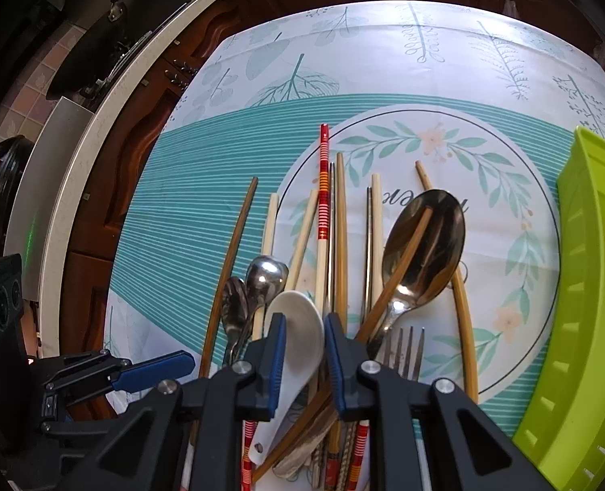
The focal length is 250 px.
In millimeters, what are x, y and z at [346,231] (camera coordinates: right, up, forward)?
(27, 8, 146)

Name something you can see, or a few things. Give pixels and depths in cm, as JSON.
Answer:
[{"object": "white ceramic spoon", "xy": [300, 333], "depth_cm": 12.4}]

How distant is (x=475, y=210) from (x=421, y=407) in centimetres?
11.3

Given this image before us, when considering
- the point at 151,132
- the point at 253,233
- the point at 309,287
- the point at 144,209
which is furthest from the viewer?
the point at 151,132

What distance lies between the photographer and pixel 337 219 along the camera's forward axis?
14.9 cm

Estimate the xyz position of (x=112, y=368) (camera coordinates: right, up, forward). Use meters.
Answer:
(-0.125, -0.079, 0.110)

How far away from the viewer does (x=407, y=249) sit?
114 millimetres

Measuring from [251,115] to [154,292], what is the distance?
0.657 feet

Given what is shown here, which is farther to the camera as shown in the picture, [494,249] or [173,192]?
[173,192]

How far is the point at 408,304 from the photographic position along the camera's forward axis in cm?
11.4

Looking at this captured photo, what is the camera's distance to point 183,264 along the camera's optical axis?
201 mm

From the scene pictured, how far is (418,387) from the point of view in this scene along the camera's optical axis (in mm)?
68

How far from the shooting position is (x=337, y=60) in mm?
193

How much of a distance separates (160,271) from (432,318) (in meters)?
0.23

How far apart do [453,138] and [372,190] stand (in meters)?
0.07

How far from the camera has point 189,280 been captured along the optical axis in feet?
0.63

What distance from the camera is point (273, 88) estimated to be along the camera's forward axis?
8.46 inches

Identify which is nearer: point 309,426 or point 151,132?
point 309,426
